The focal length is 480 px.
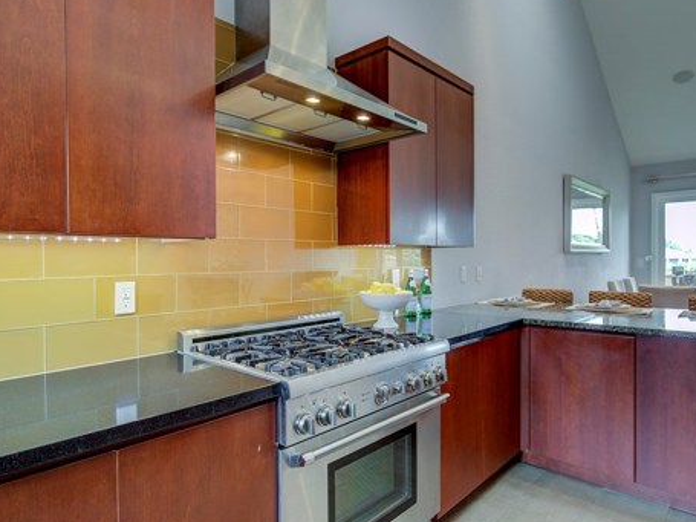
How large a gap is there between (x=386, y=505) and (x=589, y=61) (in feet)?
19.4

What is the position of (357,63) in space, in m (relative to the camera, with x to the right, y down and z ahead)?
(0.04, -0.93, 2.31)

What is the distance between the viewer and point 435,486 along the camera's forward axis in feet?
6.40

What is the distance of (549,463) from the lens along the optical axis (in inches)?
103

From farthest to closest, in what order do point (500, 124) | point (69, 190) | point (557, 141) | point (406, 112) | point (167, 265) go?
point (557, 141) > point (500, 124) > point (406, 112) > point (167, 265) > point (69, 190)

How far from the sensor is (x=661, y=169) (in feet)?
24.1

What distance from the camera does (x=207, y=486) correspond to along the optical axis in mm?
1175

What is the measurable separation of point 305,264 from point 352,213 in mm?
342

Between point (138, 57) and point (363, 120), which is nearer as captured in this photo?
point (138, 57)

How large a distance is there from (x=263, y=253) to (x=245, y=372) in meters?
0.76

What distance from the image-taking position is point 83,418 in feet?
3.38

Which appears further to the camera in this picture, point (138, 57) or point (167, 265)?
point (167, 265)

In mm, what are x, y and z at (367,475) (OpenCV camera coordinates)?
(69, 759, 1666)

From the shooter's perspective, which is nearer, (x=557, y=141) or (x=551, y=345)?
(x=551, y=345)

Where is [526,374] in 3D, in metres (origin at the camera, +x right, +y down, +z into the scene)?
(0.98, 0.62, 2.63)

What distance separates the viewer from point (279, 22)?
1.83 meters

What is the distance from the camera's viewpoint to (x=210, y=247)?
1877 mm

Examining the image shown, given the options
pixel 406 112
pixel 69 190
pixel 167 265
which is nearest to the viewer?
pixel 69 190

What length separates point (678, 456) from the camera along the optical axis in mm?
2188

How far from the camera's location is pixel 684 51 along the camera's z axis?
5.62 meters

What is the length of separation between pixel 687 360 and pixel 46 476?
246 centimetres

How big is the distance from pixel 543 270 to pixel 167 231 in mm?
4048

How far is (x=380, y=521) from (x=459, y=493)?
615mm
